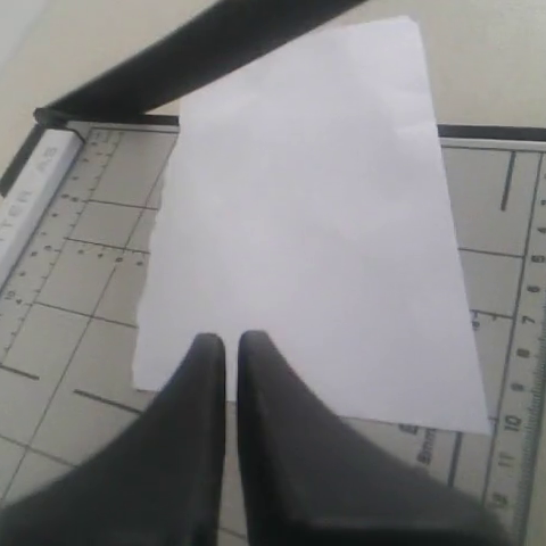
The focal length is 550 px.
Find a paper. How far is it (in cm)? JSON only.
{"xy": [304, 230], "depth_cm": 19.7}
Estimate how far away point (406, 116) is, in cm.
20.6
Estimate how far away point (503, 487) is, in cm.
14.0
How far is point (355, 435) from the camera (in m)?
0.08
